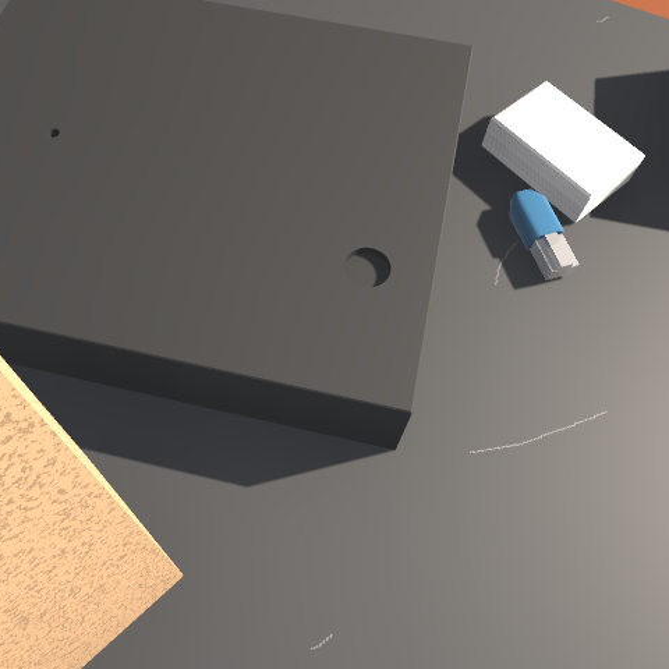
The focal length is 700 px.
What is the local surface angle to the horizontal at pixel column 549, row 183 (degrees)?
roughly 90 deg
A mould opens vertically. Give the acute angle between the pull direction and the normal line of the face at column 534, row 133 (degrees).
roughly 0 deg
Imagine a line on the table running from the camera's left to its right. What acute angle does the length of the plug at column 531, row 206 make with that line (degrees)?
roughly 73 deg
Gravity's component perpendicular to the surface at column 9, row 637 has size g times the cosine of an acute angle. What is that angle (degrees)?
roughly 90 deg
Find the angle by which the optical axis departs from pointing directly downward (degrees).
roughly 27 deg
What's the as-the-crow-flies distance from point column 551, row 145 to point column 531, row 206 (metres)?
roughly 0.03 meters
